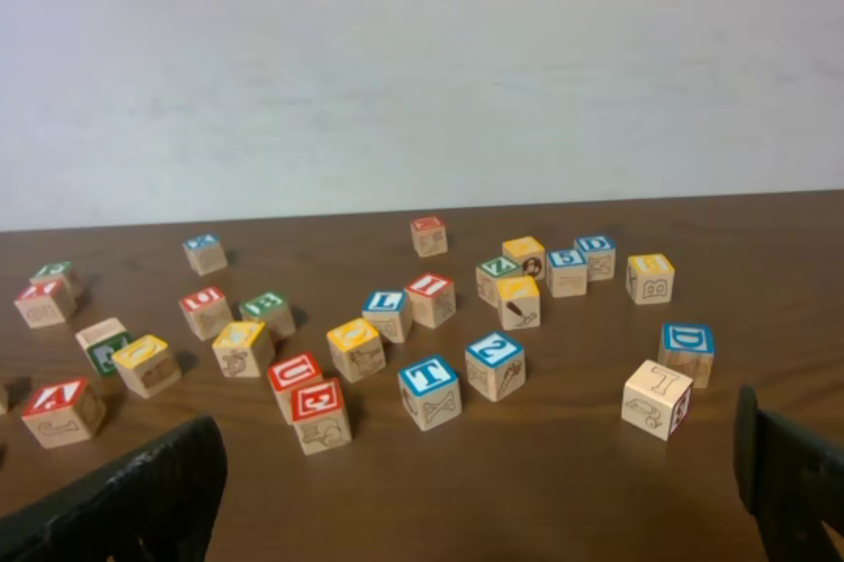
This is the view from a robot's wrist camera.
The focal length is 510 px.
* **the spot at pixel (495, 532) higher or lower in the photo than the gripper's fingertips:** lower
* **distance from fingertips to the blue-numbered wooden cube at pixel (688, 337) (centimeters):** 28
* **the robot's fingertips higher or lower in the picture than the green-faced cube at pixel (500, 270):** lower
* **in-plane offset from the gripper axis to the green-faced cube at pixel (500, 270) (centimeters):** right 2 / down 10
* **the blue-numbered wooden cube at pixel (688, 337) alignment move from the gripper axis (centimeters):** right 14 / down 10
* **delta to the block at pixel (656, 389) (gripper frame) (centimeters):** right 11 / down 11 / forward 17
